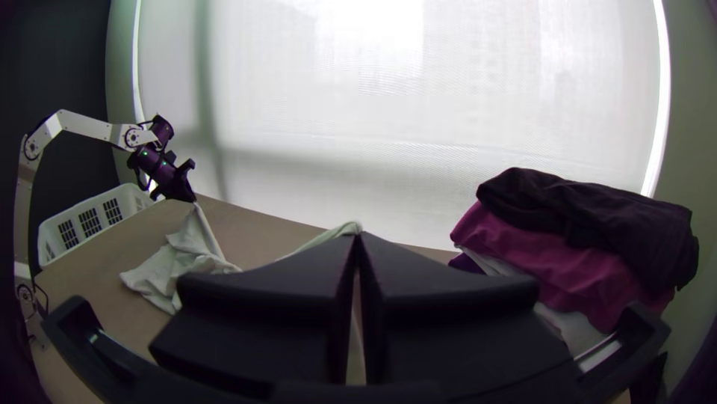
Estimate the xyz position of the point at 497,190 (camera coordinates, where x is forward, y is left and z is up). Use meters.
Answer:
(0.307, -0.184, -0.025)

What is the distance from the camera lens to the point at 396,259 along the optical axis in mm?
66

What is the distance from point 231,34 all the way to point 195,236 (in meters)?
0.542

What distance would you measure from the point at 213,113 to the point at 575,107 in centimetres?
96.8

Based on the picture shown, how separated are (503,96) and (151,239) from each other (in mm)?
884

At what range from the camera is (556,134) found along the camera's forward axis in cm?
43.1

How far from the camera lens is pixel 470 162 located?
0.520 metres

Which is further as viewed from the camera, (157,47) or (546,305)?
(157,47)

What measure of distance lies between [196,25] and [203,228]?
0.633 m

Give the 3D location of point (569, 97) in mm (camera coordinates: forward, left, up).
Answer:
(394, -450, 158)

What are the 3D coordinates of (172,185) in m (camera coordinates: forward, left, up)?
(0.470, 0.425, -0.031)

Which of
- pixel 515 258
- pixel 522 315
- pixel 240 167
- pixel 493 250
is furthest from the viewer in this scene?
pixel 240 167

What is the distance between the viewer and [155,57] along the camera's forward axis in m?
0.698

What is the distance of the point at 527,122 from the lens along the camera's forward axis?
45.0 cm

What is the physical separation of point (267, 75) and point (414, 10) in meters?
0.390

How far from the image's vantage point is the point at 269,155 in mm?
676

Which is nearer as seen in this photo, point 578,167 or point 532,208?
point 532,208

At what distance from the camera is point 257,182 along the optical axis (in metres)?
0.721

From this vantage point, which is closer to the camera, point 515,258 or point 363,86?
point 515,258

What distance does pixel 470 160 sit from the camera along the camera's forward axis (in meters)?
0.518

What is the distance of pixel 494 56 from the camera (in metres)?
0.429

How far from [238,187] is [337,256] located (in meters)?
0.785

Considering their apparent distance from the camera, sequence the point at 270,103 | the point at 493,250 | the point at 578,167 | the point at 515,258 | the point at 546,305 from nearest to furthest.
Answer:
the point at 546,305, the point at 515,258, the point at 493,250, the point at 578,167, the point at 270,103
